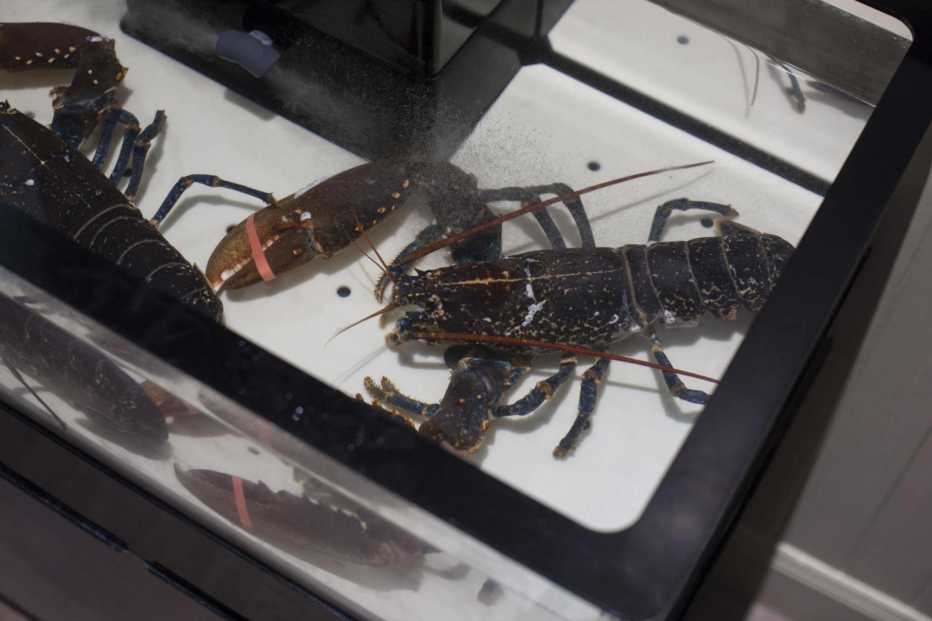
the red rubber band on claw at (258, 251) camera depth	83.4 centimeters
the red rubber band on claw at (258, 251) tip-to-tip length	4.5 centimeters
